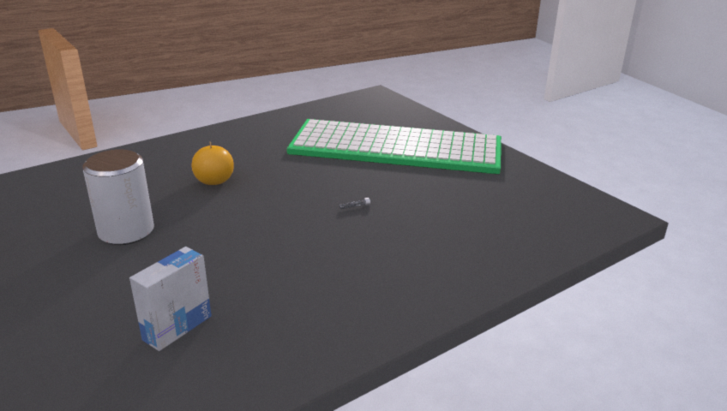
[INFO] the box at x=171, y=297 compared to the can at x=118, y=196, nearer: the box
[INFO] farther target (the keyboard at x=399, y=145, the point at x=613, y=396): the point at x=613, y=396
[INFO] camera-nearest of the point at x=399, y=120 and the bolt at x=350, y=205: the bolt at x=350, y=205
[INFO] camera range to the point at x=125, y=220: 866 mm
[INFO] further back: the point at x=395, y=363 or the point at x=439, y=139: the point at x=439, y=139
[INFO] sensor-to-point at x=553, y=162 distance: 2612 mm
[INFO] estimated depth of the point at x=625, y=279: 1941 mm
